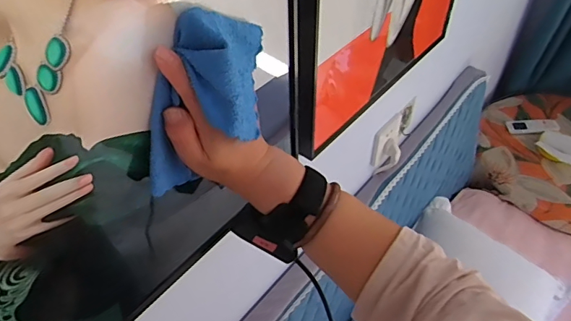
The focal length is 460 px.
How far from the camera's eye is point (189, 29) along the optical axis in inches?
12.88

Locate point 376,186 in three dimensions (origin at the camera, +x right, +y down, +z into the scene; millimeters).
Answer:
(189, 54, 935)

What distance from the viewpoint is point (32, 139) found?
29.0 cm

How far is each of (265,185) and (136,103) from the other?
0.422 ft

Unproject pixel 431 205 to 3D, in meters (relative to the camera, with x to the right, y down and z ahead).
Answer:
(0.379, 0.117, 1.172)

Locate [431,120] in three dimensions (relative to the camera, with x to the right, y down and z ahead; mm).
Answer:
(354, -97, 1085)

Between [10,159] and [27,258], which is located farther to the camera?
[27,258]

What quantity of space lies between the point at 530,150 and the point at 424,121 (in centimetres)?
51.6

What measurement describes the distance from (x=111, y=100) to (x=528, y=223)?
124.8 cm

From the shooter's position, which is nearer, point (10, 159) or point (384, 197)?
point (10, 159)

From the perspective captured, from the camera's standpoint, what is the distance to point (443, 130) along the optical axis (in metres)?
1.060

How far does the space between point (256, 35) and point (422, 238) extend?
238mm

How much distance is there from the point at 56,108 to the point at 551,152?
1.427 metres

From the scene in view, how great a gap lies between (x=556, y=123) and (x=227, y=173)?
140.3 centimetres

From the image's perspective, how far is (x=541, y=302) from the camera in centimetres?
110.2

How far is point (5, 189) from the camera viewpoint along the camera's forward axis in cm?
29.2

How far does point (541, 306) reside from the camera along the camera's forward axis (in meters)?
1.104

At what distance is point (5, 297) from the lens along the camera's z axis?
0.333m

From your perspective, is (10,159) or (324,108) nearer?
(10,159)

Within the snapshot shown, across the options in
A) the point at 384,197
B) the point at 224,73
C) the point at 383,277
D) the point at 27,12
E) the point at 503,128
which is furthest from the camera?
the point at 503,128

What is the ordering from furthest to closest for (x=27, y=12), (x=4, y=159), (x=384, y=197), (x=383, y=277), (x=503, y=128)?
(x=503, y=128) → (x=384, y=197) → (x=383, y=277) → (x=4, y=159) → (x=27, y=12)

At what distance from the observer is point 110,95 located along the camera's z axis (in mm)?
318

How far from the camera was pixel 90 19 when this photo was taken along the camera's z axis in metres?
0.280
